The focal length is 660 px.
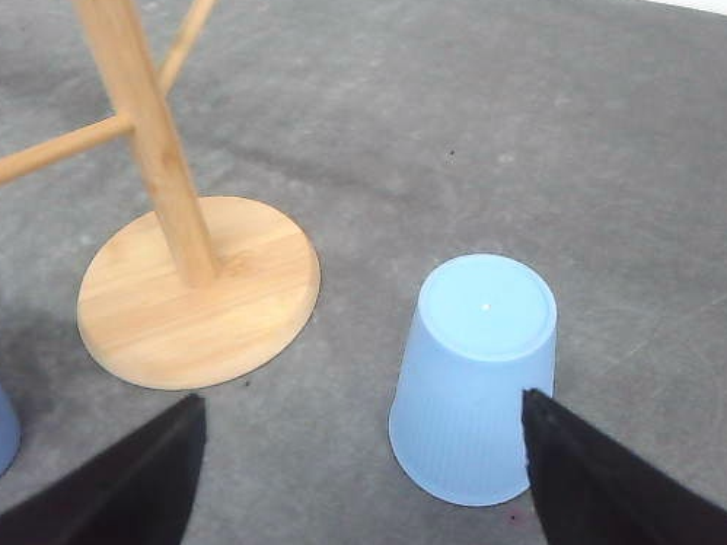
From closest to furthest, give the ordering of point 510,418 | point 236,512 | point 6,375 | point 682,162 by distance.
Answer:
point 510,418 → point 236,512 → point 6,375 → point 682,162

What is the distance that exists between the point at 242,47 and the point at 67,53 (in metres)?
0.163

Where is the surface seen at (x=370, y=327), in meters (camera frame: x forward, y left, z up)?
(0.401, -0.004, -0.033)

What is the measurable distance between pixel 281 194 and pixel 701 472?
1.029 ft

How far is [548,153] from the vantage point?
499mm

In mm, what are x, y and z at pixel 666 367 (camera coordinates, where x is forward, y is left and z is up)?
(375, -171, -54)

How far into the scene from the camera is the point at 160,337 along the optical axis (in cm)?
38.6

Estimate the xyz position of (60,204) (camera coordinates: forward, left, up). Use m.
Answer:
(0.481, 0.220, 0.049)

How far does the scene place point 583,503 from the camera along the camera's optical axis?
9.8cm

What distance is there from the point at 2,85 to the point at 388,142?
13.81 inches

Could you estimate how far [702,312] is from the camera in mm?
398

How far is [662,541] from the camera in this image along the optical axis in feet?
0.254

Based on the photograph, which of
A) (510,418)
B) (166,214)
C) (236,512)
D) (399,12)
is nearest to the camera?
(510,418)

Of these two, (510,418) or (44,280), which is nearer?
(510,418)

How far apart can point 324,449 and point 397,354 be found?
2.78 inches

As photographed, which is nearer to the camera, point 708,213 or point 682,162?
point 708,213

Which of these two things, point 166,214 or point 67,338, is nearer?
point 166,214

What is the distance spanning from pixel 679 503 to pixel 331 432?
0.928 feet

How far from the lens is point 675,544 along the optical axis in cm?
7.6

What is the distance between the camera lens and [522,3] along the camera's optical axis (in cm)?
64.6

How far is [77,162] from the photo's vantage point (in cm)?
51.0

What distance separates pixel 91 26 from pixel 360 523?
0.833 feet

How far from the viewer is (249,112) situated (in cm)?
54.6
